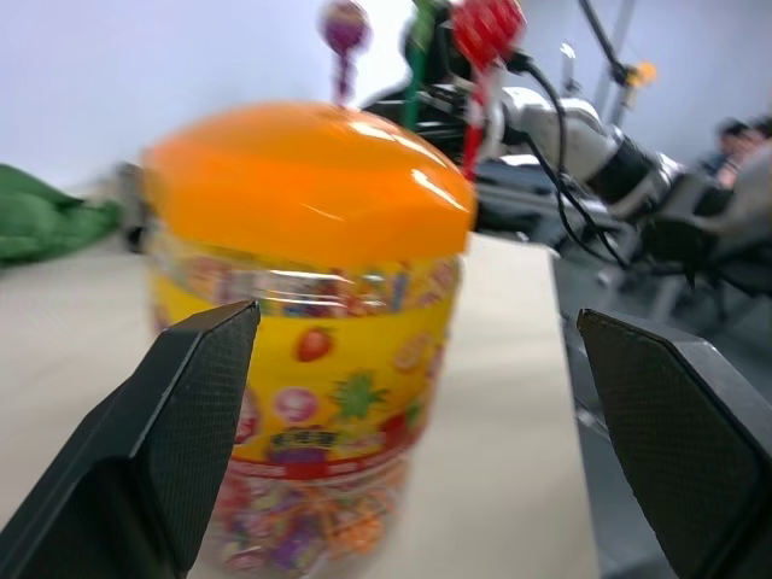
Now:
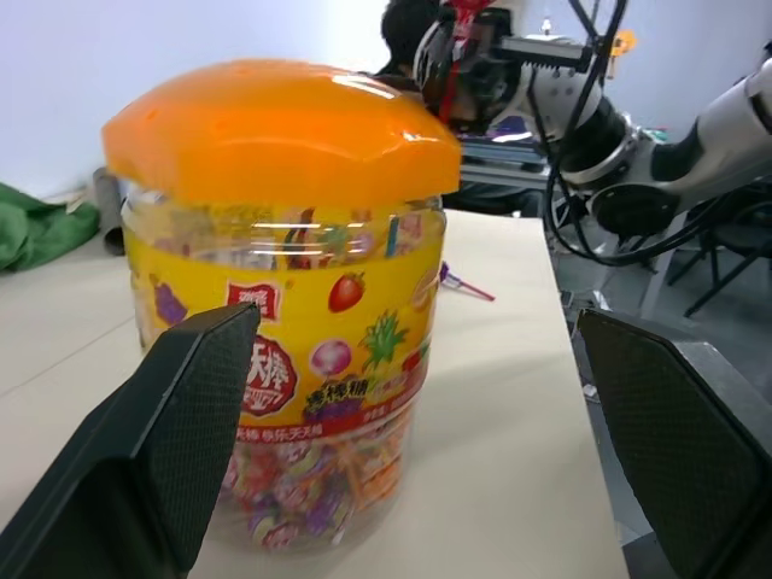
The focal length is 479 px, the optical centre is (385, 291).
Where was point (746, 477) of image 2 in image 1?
on the gripper
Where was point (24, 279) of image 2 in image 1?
[43, 270]
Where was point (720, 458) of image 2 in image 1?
on the gripper
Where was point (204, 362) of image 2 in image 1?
on the gripper
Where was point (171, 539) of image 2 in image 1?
on the gripper
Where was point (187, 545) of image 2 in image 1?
on the gripper
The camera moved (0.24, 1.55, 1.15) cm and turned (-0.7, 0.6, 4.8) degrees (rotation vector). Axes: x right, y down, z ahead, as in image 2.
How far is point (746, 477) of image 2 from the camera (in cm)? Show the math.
Match in image 1: it moves with the camera, so can't triangulate
Depth ≈ 5.8 cm
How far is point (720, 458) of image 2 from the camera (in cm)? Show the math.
Match in image 1: it moves with the camera, so can't triangulate
Depth ≈ 6.2 cm
